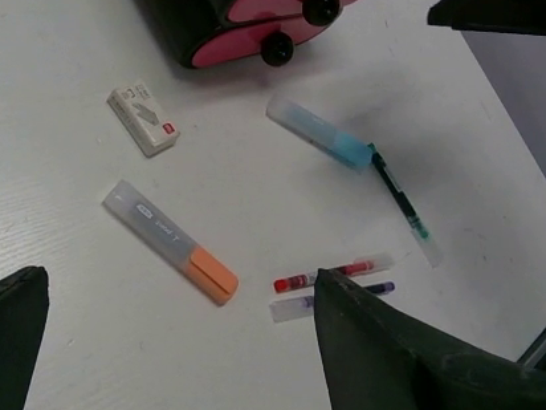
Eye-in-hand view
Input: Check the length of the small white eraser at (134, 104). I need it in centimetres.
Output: 5.7 centimetres or so.
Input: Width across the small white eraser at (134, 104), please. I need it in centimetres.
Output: I'd put it at 3.1 centimetres.
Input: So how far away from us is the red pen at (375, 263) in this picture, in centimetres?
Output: Estimated at 48.9 centimetres.
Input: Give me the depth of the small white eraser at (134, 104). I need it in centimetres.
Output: I'd estimate 39.5 centimetres.
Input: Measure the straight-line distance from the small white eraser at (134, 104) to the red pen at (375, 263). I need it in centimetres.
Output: The distance is about 26.8 centimetres.
